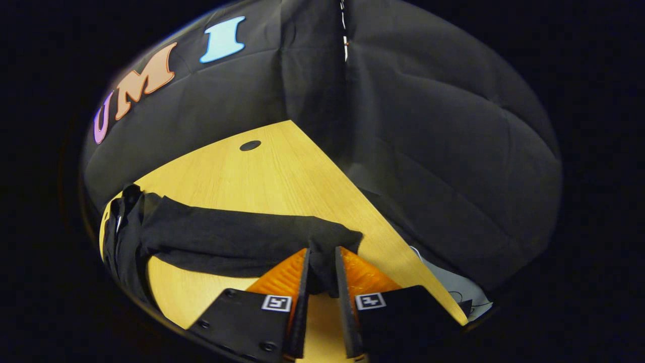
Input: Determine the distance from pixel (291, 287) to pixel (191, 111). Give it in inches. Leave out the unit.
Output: 25.1
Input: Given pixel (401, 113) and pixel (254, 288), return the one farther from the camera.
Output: pixel (401, 113)
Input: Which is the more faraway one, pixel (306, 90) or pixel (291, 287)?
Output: pixel (306, 90)
